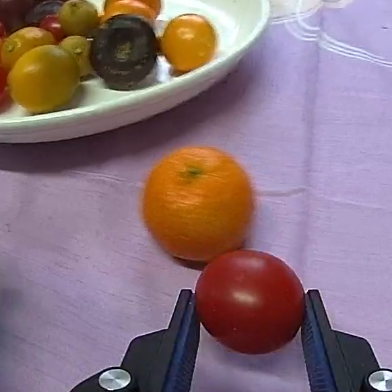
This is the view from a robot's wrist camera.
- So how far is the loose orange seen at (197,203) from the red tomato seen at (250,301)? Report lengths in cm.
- 5.1 cm or so.
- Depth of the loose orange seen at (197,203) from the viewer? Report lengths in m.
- About 0.149 m.
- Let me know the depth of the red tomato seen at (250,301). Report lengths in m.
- The red tomato seen at (250,301) sits about 0.107 m away.
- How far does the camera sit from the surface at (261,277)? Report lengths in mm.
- I'd estimate 109 mm.
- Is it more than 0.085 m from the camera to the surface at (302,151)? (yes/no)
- yes
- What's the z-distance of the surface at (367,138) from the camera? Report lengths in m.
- Looks like 0.204 m.
